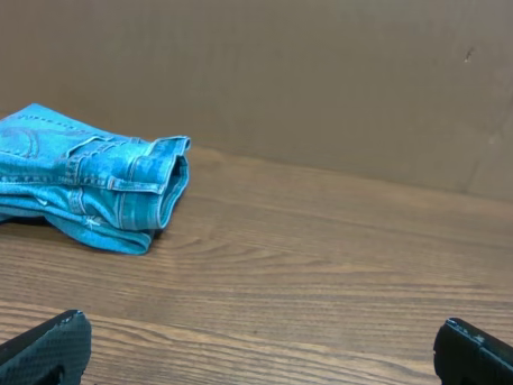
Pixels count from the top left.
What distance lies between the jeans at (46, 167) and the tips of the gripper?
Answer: 33.9 cm in a straight line.
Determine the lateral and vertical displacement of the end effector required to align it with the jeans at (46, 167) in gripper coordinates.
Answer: It's 21.3 cm left and 5.2 cm down in the gripper's frame.
